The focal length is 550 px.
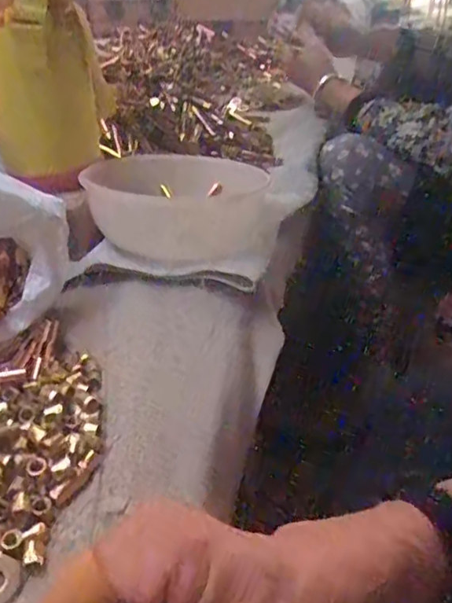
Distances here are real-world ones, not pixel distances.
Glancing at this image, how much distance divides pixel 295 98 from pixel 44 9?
532 mm

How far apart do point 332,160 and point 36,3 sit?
1.363 feet

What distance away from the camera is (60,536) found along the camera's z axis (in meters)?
0.271

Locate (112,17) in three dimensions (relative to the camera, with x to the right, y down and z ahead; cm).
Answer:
(-23.2, -57.7, 109.5)

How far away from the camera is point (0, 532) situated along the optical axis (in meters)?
0.261

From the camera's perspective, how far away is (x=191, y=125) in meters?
0.626

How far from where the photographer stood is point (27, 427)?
0.307 metres

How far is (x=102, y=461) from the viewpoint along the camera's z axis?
0.306 meters

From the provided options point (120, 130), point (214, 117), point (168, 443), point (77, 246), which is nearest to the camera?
point (168, 443)

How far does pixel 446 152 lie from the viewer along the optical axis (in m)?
0.683

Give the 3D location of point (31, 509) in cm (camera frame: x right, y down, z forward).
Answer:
(-9.5, 10.1, 27.0)

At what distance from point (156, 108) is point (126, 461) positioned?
408 millimetres

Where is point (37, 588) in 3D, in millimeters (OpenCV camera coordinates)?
(-85, 128, 250)

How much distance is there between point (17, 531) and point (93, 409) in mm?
81

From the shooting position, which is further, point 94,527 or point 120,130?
point 120,130

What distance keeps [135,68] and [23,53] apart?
213 millimetres

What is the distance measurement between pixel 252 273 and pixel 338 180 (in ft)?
1.114

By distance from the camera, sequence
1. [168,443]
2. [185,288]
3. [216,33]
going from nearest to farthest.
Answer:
[168,443] → [185,288] → [216,33]

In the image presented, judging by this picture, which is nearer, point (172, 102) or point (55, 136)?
point (55, 136)

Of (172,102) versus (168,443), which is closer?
(168,443)

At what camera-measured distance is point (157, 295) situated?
413 mm

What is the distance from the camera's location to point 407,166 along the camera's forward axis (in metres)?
0.688

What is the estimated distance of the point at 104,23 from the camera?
3.642 ft
